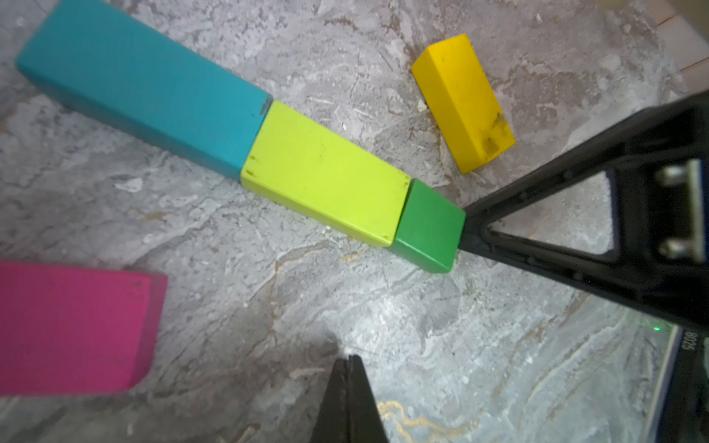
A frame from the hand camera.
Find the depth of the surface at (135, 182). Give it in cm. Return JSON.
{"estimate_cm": 8.1}

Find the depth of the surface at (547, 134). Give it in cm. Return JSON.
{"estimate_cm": 16.6}

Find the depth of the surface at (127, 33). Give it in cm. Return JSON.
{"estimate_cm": 7.3}

